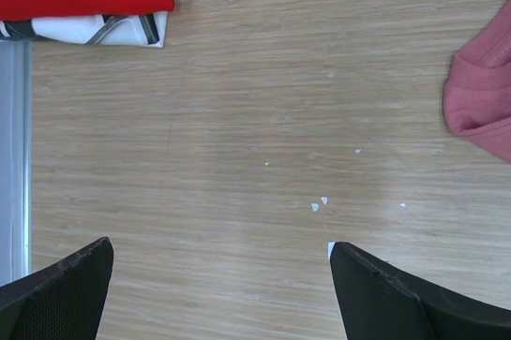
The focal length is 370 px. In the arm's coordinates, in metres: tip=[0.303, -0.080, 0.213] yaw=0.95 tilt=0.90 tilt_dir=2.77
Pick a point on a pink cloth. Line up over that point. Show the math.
Pink cloth: pixel (488, 99)
Spot straight below the gripper: (291, 222)
Error right in the picture ≈ 0.152 m
Error up in the picture ≈ 0.097 m
Picture right, in the arm's axes = (cos(yaw), sin(yaw)) = (cos(0.95), sin(0.95)) = (0.582, 0.813)
Picture up, in the arm's axes = (-sin(yaw), cos(yaw)) = (-0.813, 0.582)
Move = error right × picture right + error up × picture up = 0.152 × (0.582, 0.813) + 0.097 × (-0.813, 0.582) = (0.010, 0.180) m
New position = tip + move = (0.303, -0.080) + (0.010, 0.180) = (0.313, 0.100) m
Length of the move = √(0.010² + 0.180²) = 0.180 m
Already lined up (within 0.02 m)? 0.180 ≥ 0.02, so no
